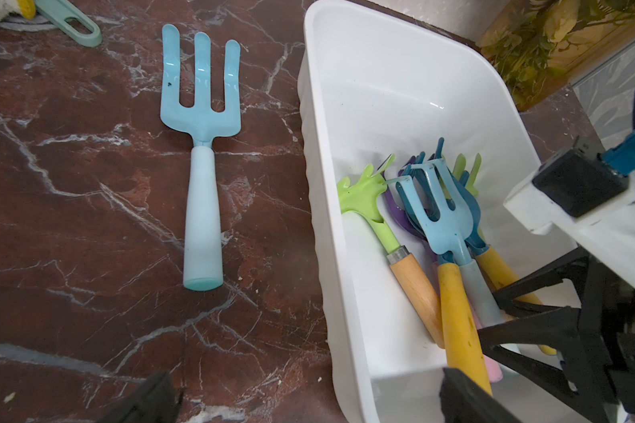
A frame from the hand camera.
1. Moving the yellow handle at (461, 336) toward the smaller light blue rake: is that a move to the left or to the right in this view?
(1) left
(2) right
(1) left
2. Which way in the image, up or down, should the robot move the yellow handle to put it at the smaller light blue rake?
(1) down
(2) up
(2) up
